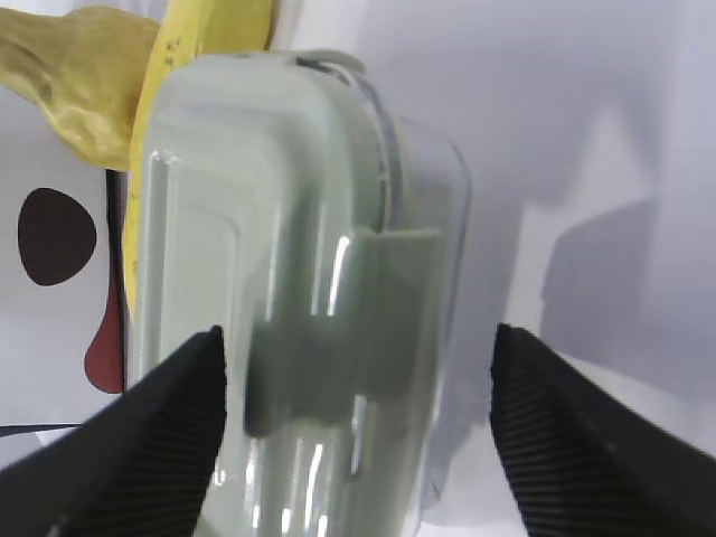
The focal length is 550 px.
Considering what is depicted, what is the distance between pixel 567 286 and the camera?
132 millimetres

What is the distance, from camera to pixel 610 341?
0.13 m

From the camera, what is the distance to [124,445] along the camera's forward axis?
0.245 feet

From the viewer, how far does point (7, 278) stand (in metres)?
0.30

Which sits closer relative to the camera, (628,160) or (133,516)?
(133,516)

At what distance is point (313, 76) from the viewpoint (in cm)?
11.4

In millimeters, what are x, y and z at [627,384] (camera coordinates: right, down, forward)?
(60, 30, 124)

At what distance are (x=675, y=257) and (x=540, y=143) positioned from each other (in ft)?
0.13

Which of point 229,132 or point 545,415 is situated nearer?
point 545,415

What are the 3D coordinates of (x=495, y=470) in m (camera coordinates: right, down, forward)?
(0.037, 0.061, 0.151)

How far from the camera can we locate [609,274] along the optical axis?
12.5 centimetres

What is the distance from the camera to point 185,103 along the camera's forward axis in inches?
5.63

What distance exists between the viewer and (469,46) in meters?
0.15

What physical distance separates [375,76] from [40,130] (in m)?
0.23

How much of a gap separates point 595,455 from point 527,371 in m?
0.03

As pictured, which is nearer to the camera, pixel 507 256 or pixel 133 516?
pixel 133 516

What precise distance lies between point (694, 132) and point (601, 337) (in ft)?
0.16

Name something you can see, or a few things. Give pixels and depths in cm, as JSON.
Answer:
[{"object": "banana", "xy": [214, 34], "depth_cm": 20.0}, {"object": "pear", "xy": [67, 84], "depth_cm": 23.4}, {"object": "box", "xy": [303, 281], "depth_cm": 11.1}]
